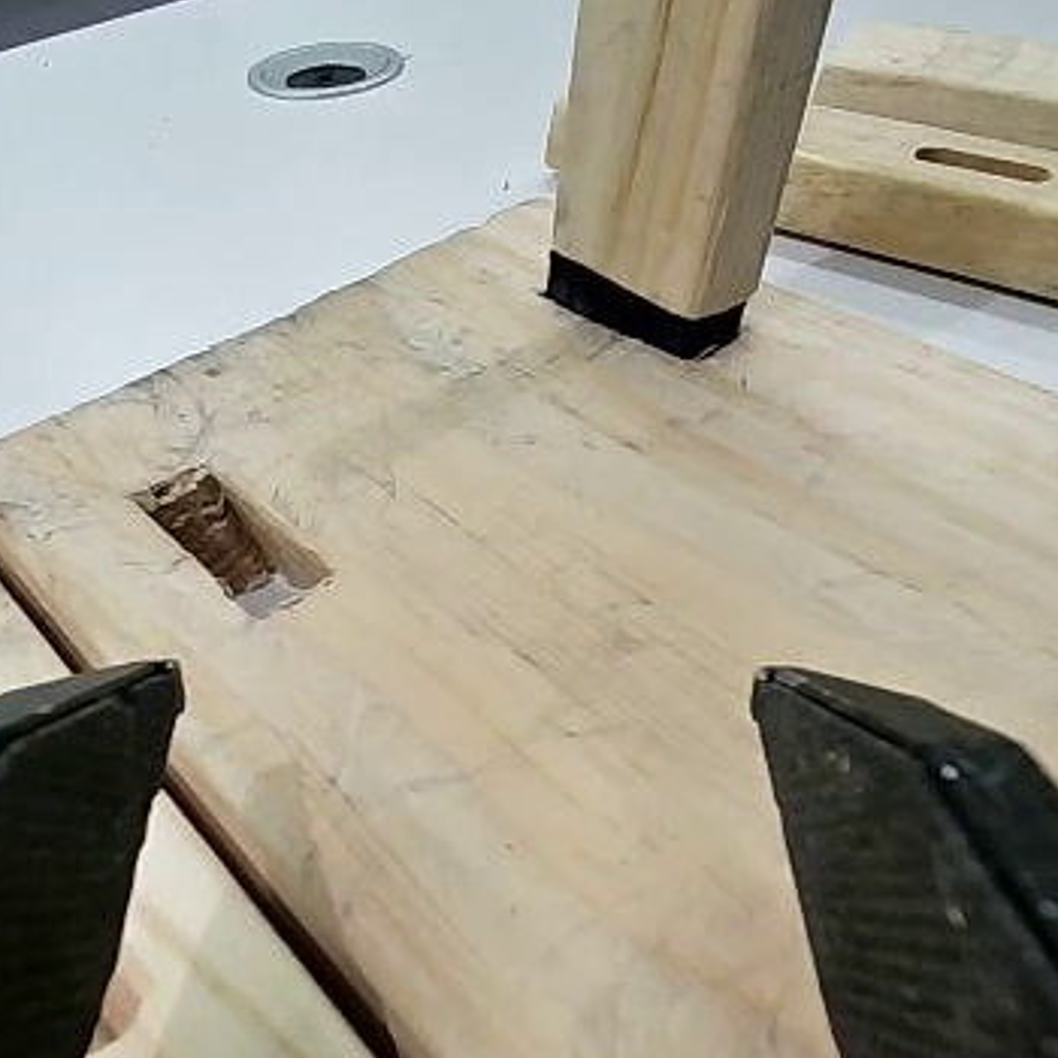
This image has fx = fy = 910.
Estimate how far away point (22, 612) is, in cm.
14.1
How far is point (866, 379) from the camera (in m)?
0.16
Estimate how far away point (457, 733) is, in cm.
11.3
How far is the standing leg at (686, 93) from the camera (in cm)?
14.8
